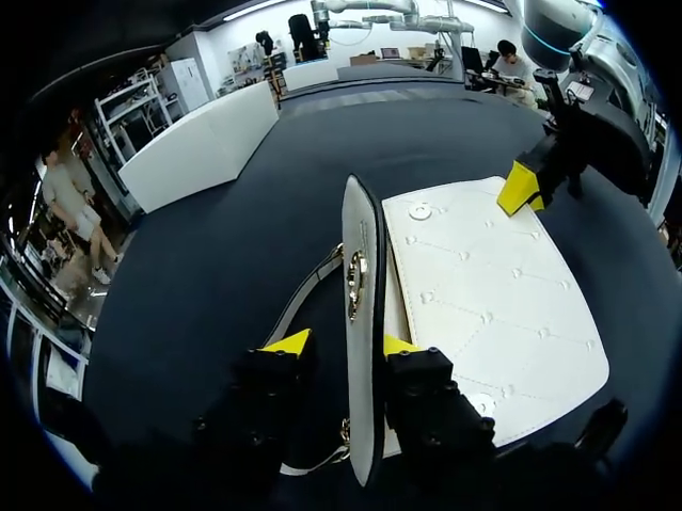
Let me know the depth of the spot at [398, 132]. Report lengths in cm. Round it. 40 cm
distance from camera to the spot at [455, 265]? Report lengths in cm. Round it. 14 cm
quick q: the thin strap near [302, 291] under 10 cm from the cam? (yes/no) No
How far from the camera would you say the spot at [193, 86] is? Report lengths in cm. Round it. 268 cm
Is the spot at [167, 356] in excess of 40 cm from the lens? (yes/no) No
